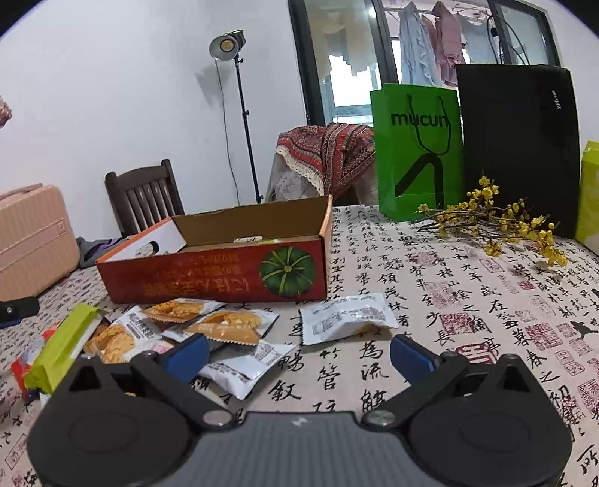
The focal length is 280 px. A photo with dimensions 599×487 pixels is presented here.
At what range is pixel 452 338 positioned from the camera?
214mm

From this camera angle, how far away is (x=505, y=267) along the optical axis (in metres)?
0.303

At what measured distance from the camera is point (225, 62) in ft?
4.656

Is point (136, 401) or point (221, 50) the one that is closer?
point (136, 401)

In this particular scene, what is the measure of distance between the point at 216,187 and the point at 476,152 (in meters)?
1.604

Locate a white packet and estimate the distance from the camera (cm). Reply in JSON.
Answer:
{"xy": [346, 317], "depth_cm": 24.0}

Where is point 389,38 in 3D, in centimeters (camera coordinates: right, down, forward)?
(64.6, -169.1, 142.5)

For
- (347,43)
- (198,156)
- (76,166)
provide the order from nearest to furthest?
(76,166)
(198,156)
(347,43)

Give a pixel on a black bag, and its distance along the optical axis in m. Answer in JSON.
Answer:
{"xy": [520, 142], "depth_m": 0.351}

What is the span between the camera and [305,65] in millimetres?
1603

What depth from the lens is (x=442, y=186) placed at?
49.8 cm

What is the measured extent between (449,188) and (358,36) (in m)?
2.623

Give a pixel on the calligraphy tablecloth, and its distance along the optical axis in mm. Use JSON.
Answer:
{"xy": [468, 307], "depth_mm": 247}

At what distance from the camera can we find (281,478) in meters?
0.039

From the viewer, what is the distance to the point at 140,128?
0.977 m

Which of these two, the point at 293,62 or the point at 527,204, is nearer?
the point at 527,204

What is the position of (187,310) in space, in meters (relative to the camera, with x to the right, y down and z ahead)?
(-0.116, 0.041, 0.264)

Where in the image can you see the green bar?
[60,348]

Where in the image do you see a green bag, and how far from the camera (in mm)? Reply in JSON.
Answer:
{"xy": [416, 150], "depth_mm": 464}

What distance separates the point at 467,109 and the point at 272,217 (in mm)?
448

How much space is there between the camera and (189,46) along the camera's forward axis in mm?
1235

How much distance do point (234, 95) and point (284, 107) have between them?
1.165 ft
